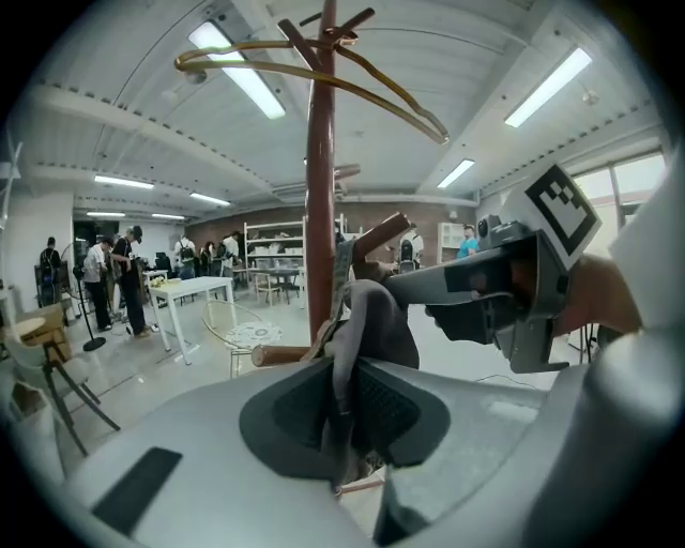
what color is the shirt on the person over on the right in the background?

it's blue.

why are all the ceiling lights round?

they aren't round, the ceiling lights are long and rectangular.

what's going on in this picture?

a gripper is holding something dark grey next to a wooden rack in a bright workshop-like room, with people standing around in the background.

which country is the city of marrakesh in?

morocco

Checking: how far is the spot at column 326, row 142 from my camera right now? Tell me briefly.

Roughly 0.15 m from the viewpoint.

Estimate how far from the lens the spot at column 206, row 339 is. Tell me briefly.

Close to 1.64 m.

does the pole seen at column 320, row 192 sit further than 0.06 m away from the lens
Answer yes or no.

Yes

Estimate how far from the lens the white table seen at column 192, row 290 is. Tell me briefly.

About 1.24 m from the camera.

